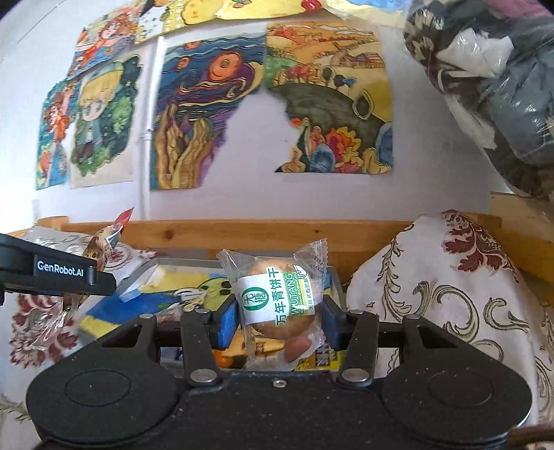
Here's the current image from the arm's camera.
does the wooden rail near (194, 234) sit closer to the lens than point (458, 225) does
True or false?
False

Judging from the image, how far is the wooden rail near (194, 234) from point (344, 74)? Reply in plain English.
Just about 17.5 in.

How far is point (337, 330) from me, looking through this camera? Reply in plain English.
Point (337, 330) sits about 3.8 in away.

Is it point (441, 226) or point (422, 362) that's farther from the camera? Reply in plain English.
Looks like point (441, 226).

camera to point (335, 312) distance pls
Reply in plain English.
Estimated at 4.3 in.

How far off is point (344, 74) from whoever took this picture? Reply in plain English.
I'd estimate 17.6 in.

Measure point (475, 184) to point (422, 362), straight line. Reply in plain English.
approx 23.0 in

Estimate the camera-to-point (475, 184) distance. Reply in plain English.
Close to 17.8 in.

